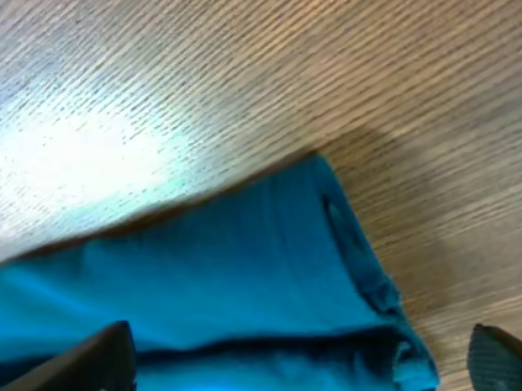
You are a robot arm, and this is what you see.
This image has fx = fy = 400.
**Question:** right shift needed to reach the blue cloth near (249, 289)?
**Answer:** no

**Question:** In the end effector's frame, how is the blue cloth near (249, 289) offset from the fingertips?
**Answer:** left 29 mm; down 46 mm; forward 80 mm

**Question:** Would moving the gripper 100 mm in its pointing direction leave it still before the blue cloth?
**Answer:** no

